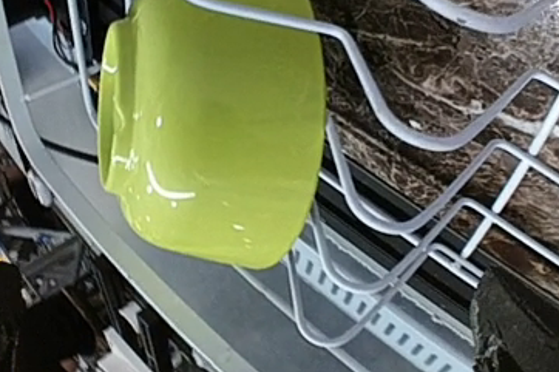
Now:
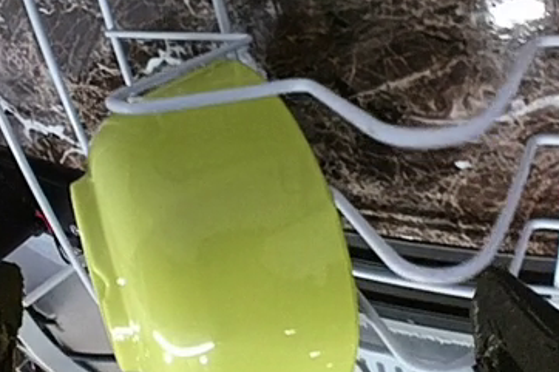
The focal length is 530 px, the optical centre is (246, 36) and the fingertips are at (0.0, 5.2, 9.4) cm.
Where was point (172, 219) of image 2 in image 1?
[192, 84]
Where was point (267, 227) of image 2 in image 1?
[264, 117]
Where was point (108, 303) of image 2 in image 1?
[120, 136]
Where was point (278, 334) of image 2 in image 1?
[243, 207]
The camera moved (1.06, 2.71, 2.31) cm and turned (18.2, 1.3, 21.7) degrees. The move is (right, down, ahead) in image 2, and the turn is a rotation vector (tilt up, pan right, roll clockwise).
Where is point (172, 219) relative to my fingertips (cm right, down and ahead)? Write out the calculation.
Same point in image 1: (192, 84)
Lens distortion: too large to triangulate
Estimated depth ~ 10.8 cm
Right of the camera ~ -1.6 cm
Down from the camera ~ 3.9 cm
From the fingertips = (right, down, depth) - fingertips = (-1.6, 3.9, 10.8) - (0.0, 5.2, 9.4) = (-1.6, -1.3, 1.4) cm
Would closing now pinch that exact spot? no
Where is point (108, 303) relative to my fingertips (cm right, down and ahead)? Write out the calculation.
Same point in image 1: (120, 136)
Lens distortion: too large to triangulate
Estimated depth ~ 11.2 cm
Right of the camera ~ -3.3 cm
Down from the camera ~ 6.3 cm
From the fingertips = (right, down, depth) - fingertips = (-3.3, 6.3, 11.2) - (0.0, 5.2, 9.4) = (-3.3, 1.1, 1.8) cm
Would closing now pinch that exact spot? maybe
